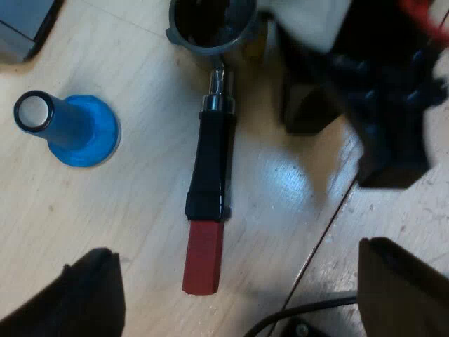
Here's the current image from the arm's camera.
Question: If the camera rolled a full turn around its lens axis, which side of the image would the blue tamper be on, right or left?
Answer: Left

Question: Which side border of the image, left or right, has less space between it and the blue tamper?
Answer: Left

